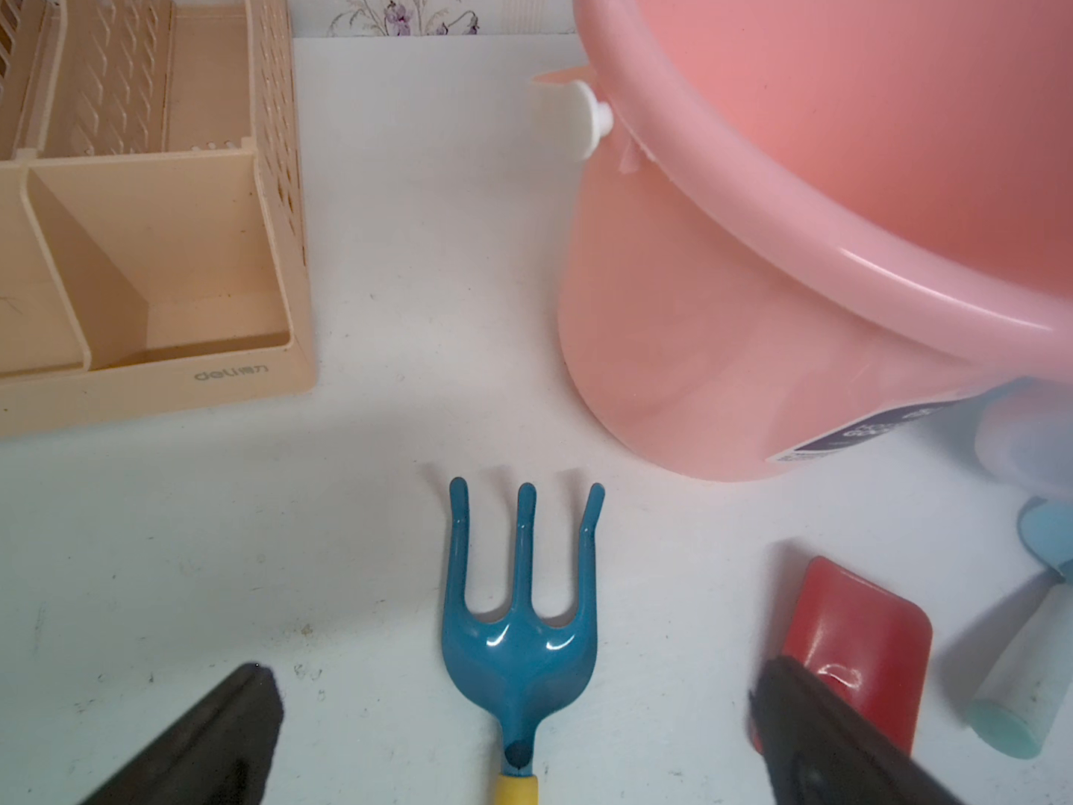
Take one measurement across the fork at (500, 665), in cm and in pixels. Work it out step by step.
Physical span: about 6.6 cm
Edges: (445, 662), (592, 670)
Span in the image = sqrt((592 - 445)^2 + (670 - 662)^2) = 147 px
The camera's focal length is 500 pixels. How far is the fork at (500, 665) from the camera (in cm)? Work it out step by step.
Depth = focal length * physical span / span in the image = 500 * 6.6 / 147 = 22.4 cm
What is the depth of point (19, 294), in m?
0.234
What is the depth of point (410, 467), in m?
0.259
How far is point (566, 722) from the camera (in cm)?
22.2
